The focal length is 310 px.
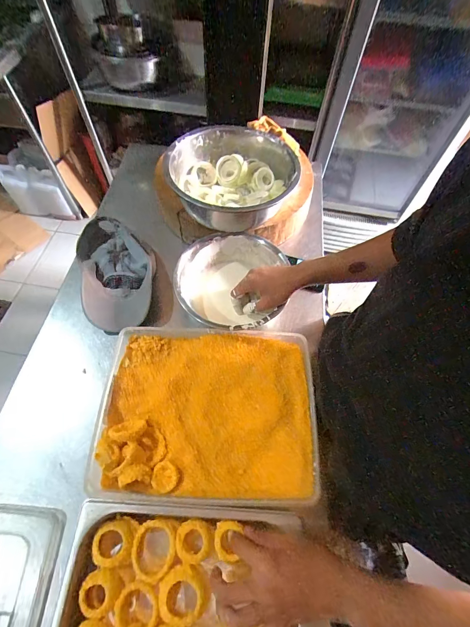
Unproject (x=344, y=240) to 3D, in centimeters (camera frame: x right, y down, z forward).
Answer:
(58.5, -39.1, 163.5)

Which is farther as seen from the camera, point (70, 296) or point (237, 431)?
point (70, 296)

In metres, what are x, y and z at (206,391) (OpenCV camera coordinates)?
(-0.050, 0.139, 0.541)

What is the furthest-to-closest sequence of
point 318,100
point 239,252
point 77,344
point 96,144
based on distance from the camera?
point 96,144 → point 318,100 → point 239,252 → point 77,344

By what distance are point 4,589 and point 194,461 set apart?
31.7 cm

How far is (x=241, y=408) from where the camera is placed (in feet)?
1.747

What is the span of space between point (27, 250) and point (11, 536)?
166.6 cm

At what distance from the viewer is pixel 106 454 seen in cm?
48.1

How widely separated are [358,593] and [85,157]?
6.541 ft

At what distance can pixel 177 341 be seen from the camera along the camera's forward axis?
601 mm

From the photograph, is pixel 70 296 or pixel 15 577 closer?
pixel 15 577

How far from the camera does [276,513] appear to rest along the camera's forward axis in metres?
0.444

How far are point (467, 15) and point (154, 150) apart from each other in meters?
1.411

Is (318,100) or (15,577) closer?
(15,577)

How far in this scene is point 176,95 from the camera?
1280 millimetres

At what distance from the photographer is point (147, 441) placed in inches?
20.38

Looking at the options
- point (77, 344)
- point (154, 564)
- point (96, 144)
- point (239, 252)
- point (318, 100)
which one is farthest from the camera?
point (96, 144)

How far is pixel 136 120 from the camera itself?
59.15 inches

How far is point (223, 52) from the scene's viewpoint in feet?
2.110

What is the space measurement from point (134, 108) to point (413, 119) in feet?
4.317

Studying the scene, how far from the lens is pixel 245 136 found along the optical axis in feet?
2.352

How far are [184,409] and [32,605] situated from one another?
331 millimetres

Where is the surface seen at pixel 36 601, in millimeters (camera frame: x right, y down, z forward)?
(-282, 409, 433)
